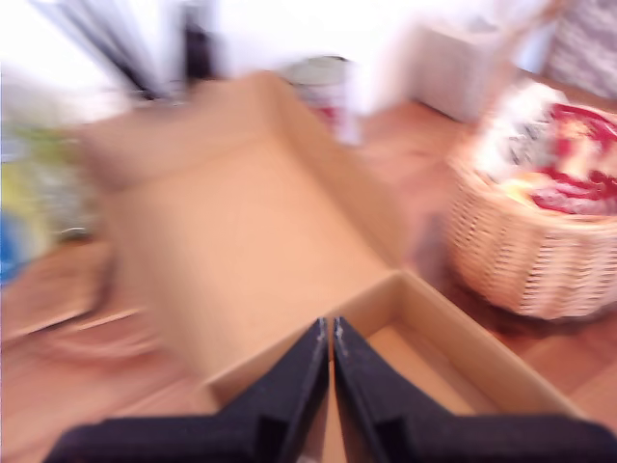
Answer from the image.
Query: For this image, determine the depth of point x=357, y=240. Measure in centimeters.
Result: Maybe 38.4 centimeters.
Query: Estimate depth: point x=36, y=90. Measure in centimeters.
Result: Estimated at 49.2 centimeters.
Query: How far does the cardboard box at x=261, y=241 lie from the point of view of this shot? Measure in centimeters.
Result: 37.7 centimeters.
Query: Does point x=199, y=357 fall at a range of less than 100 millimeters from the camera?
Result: nope
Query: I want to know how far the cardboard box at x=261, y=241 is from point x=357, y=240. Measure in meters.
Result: I'd say 0.084 meters.
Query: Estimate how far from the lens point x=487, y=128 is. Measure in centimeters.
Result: 40.0 centimeters, roughly.
